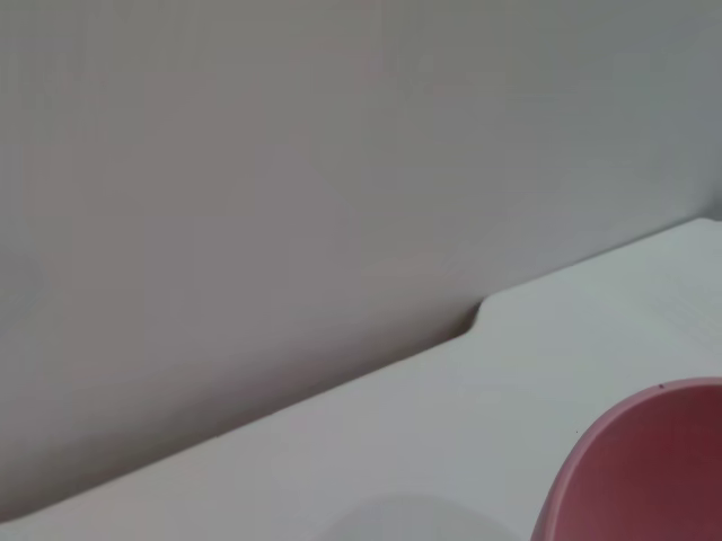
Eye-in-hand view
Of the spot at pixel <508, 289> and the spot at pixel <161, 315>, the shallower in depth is the spot at pixel <161, 315>.
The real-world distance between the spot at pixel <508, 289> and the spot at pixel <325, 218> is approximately 24.1 centimetres.
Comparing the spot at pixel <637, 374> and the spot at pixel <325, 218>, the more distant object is the spot at pixel <637, 374>.
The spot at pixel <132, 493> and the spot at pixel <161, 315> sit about 8.9 centimetres from each other.
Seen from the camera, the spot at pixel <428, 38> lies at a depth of 32.0 centimetres.
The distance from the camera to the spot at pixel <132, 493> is 33.5 centimetres.
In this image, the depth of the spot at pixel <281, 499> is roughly 35.0 centimetres.
